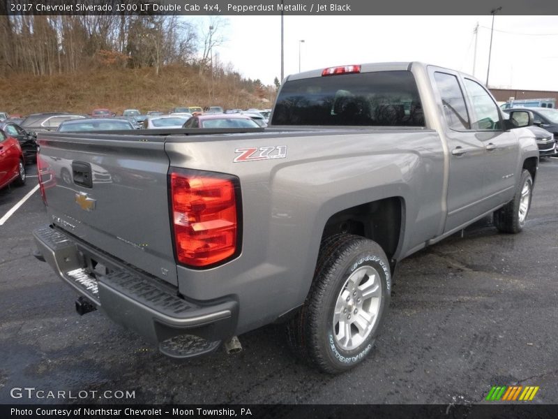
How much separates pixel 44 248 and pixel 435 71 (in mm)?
3432

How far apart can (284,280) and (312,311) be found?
0.34m

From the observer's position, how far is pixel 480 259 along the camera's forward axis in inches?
174

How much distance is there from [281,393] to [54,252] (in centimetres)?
170

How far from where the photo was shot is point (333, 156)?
2219 mm

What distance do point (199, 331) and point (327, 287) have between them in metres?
0.81

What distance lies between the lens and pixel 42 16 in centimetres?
4788

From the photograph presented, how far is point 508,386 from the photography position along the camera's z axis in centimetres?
238

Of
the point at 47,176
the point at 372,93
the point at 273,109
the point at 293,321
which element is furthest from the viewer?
the point at 273,109

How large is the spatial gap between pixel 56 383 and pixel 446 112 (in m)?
3.60

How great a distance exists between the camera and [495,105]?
4.38 metres

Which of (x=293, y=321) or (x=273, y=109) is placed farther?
(x=273, y=109)

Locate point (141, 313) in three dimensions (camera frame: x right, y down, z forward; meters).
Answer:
(-0.65, 0.49, 1.83)

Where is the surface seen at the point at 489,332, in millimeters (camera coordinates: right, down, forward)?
(1596, 935, 2949)

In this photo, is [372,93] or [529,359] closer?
[529,359]

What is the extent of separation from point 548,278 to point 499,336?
1507mm

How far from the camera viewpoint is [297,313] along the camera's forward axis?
7.47 ft

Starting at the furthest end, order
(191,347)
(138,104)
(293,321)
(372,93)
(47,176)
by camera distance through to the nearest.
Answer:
(138,104)
(372,93)
(47,176)
(293,321)
(191,347)

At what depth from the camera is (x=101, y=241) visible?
234 centimetres

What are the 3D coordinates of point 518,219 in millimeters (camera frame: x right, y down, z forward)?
(3202, 135, 5191)

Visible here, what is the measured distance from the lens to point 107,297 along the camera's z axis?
6.57ft

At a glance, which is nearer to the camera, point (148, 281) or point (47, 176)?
point (148, 281)

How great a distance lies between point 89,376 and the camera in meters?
2.53
